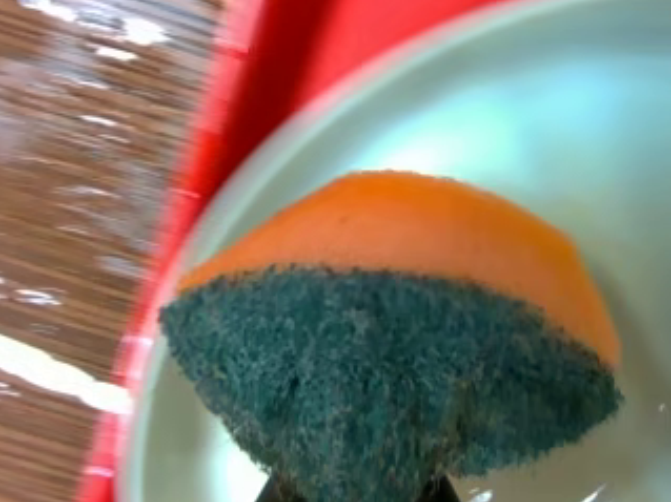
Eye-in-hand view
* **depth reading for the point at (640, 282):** 0.128 metres
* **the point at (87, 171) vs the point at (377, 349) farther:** the point at (87, 171)
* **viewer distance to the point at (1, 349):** 0.150 metres
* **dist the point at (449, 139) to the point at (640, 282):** 0.046 metres
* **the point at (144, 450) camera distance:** 0.145 metres
